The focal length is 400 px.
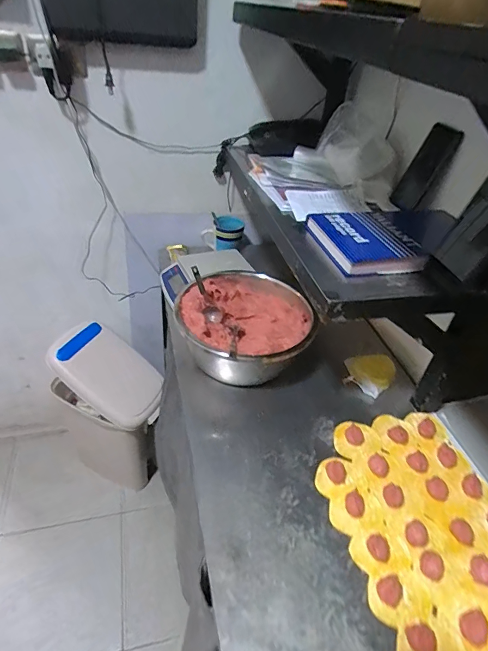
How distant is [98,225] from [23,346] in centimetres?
58.5

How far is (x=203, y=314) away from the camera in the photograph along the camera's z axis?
2.624ft

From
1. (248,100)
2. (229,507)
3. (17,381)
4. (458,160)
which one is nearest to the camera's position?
(229,507)

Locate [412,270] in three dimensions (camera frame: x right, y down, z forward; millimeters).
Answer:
(261, -86, 624)

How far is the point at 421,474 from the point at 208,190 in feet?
3.110

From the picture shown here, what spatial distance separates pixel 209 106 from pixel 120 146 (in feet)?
1.112

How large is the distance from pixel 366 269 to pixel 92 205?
86.7 cm

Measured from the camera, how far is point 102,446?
1.553 metres

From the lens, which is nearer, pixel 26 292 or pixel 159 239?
pixel 159 239

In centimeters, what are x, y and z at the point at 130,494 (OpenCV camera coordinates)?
(-39.8, 59.4, 141.9)

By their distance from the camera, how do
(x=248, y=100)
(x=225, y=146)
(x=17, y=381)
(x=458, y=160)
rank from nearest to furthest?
(x=458, y=160), (x=225, y=146), (x=248, y=100), (x=17, y=381)

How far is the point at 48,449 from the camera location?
158.8 centimetres

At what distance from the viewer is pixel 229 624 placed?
20.05 inches

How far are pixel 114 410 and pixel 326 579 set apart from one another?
802mm

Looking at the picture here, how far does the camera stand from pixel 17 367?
56.85 inches

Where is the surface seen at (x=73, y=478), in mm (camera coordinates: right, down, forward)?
(-636, 573, 1504)

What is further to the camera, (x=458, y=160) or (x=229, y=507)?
(x=458, y=160)

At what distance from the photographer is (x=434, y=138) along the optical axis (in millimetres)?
782

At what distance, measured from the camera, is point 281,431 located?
731 mm

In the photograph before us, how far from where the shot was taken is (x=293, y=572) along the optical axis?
0.561 m

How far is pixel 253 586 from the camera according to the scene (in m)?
0.543

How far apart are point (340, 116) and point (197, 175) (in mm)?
473

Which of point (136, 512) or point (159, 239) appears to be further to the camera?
point (136, 512)
